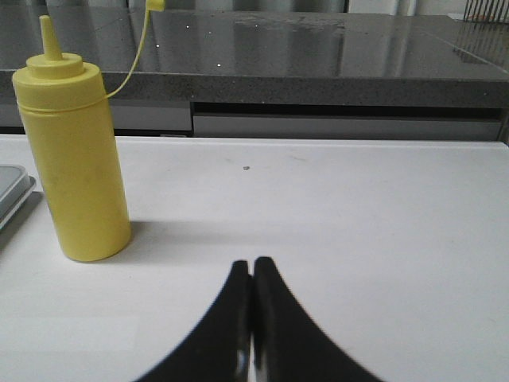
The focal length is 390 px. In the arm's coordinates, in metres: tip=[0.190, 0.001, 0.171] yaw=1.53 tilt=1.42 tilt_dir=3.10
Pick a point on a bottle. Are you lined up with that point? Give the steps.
Bottle: at (75, 174)
Going straight down, the gripper lands: below the image
Error right in the image ≈ -0.139 m
Error up in the image ≈ 0.178 m
Image right, in the arm's axes = (cos(yaw), sin(yaw)) = (cos(1.53), sin(1.53)) = (0.041, 0.999)
Image up, in the arm's axes = (-sin(yaw), cos(yaw)) = (-0.999, 0.041)
Move = error right × image right + error up × image up = -0.139 × (0.041, 0.999) + 0.178 × (-0.999, 0.041) = (-0.184, -0.132) m
Target = tip + move = (0.190, 0.001) + (-0.184, -0.132) = (0.006, -0.131) m
Length of the move = √((-0.184)² + (-0.132)²) = 0.226 m
Lined up (within 0.02 m)? 0.226 ≥ 0.02, so no
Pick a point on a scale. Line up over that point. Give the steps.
Scale: at (13, 192)
Going straight down, the gripper lands: below the image
Error right in the image ≈ -0.240 m
Error up in the image ≈ 0.245 m
Image right, in the arm's axes = (cos(yaw), sin(yaw)) = (cos(1.53), sin(1.53)) = (0.041, 0.999)
Image up, in the arm's axes = (-sin(yaw), cos(yaw)) = (-0.999, 0.041)
Move = error right × image right + error up × image up = -0.240 × (0.041, 0.999) + 0.245 × (-0.999, 0.041) = (-0.255, -0.230) m
Target = tip + move = (0.190, 0.001) + (-0.255, -0.230) = (-0.065, -0.229) m
Length of the move = √((-0.255)² + (-0.230)²) = 0.343 m
Already lined up (within 0.02 m)? 0.343 ≥ 0.02, so no
